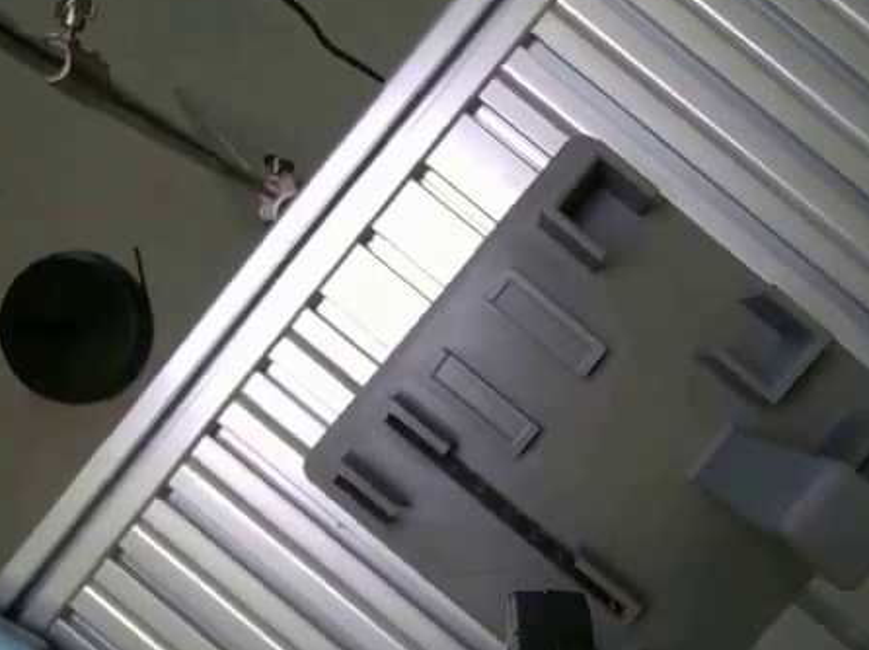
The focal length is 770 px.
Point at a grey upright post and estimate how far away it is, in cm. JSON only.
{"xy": [801, 495], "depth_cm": 22.3}
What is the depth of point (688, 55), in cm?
35.6
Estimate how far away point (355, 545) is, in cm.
37.1
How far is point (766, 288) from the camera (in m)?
0.318
